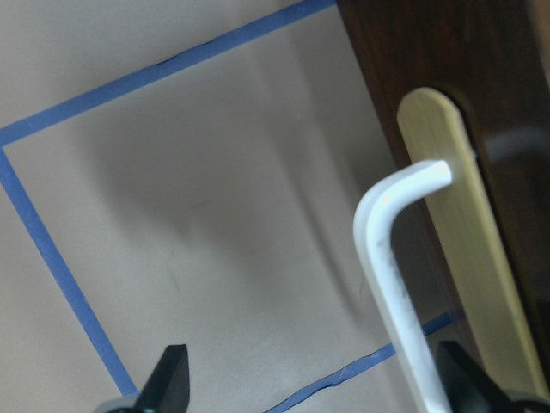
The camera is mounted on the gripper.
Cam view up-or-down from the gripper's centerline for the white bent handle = up
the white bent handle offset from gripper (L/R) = right 0.030 m
